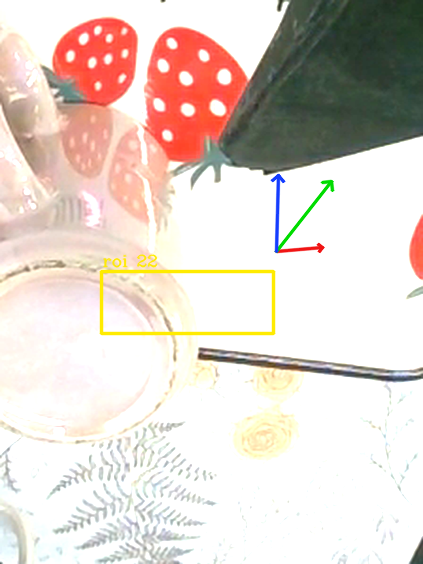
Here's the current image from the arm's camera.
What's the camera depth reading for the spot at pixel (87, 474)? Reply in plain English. The image puts the spot at pixel (87, 474) at a depth of 17.6 inches.
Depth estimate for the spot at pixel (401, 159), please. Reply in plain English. The scene depth at the spot at pixel (401, 159) is 14.3 inches.
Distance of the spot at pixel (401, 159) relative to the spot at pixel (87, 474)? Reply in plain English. The 3D distance between the spot at pixel (87, 474) and the spot at pixel (401, 159) comes to 9.2 inches.
